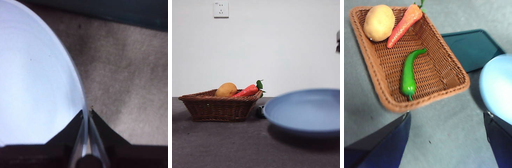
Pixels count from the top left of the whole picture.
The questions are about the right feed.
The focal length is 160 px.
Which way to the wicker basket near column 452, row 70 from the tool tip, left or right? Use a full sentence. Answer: The side of the gripper that the wicker basket near column 452, row 70 is on is the right.
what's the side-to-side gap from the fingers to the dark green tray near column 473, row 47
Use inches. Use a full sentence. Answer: The side-to-side move that centers the gripper on the dark green tray near column 473, row 47 is 3.4 inches right.
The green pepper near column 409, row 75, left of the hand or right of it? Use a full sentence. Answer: The lateral correction needed for the green pepper near column 409, row 75 is to the left.
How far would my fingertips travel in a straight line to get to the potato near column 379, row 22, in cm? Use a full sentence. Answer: From the end effector fingertips to the potato near column 379, row 22 it is 32.2 centimetres.
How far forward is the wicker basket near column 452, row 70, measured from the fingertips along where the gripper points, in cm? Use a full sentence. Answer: The fingertips would draw even with the wicker basket near column 452, row 70 after a forward move of 26.1 centimetres.
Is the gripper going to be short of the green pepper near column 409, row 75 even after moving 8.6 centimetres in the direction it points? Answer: Yes
